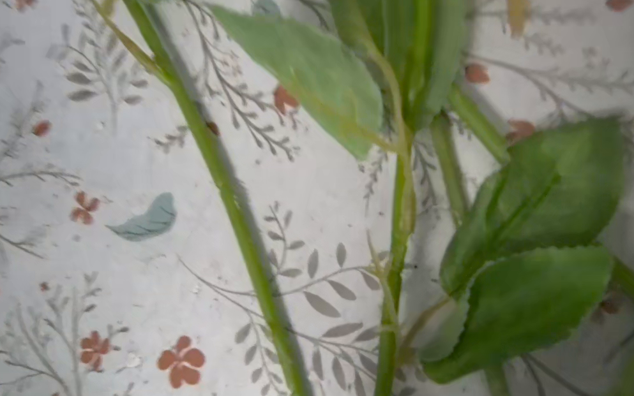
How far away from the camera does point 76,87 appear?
0.603ft

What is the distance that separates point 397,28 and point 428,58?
12mm

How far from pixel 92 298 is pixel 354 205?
10.2 cm

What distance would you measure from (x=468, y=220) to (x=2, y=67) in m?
0.20

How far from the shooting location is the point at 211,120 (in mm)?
161

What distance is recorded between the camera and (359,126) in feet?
0.39

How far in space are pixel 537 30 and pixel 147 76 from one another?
5.40 inches

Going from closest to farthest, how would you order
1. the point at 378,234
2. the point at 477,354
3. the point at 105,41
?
the point at 477,354
the point at 378,234
the point at 105,41

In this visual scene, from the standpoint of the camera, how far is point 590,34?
0.417 ft

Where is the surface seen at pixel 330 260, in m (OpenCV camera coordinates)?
(0.005, 0.019, 0.137)

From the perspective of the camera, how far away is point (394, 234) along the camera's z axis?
0.13 meters

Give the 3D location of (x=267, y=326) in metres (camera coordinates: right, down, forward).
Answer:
(-0.016, 0.040, 0.139)

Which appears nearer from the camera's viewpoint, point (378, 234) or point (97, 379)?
point (378, 234)

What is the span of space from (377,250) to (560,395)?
0.07 m

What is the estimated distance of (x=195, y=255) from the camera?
0.15m

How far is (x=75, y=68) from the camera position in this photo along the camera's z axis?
7.33 inches

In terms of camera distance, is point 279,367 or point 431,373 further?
point 279,367

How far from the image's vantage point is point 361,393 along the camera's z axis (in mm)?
125

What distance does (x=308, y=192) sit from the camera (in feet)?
0.47

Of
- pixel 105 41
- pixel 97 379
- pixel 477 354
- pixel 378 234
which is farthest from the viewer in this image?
pixel 105 41

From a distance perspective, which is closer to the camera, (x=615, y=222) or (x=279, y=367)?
(x=615, y=222)

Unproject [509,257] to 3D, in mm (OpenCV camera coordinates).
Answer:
(49, 14, 103)
